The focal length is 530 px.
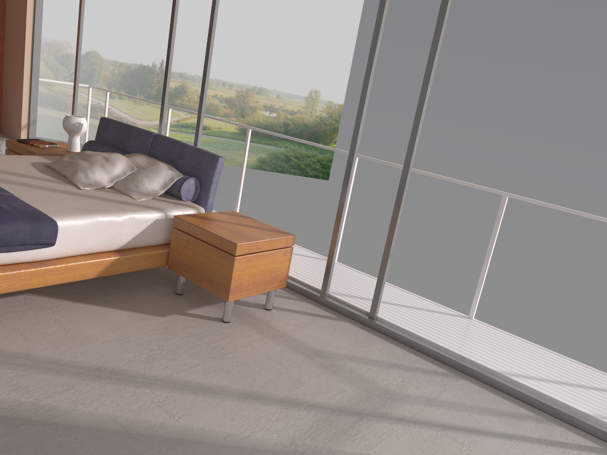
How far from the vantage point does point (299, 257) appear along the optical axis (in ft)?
15.7

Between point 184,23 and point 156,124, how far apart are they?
4.41 meters

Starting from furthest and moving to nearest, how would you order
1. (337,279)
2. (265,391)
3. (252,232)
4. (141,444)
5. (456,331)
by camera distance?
(337,279)
(456,331)
(252,232)
(265,391)
(141,444)

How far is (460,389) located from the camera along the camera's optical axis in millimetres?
3127

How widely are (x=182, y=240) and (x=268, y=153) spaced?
2116 centimetres

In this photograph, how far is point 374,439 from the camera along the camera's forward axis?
251cm

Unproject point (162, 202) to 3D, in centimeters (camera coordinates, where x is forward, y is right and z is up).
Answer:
(379, -102, 18)

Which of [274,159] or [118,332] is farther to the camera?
[274,159]

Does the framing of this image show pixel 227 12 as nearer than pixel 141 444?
No

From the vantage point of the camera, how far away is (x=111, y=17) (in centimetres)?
2160

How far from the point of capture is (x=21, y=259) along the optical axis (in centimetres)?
294

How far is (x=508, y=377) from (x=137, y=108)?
72.6 ft

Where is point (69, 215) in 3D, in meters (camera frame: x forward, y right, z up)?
(3.15, -1.40, 0.07)

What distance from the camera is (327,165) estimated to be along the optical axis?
25.1m

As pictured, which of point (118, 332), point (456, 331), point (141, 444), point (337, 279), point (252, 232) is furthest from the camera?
point (337, 279)

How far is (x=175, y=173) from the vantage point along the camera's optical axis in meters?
4.00

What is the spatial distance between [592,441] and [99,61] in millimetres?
23085

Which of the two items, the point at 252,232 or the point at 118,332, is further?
the point at 252,232

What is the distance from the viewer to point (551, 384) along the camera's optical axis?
3236 millimetres

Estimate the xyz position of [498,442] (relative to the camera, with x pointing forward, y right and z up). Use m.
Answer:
(2.67, 0.99, -1.09)

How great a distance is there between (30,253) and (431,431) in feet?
7.82

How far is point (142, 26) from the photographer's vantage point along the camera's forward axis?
21901mm

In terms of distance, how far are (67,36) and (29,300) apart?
21.6 metres
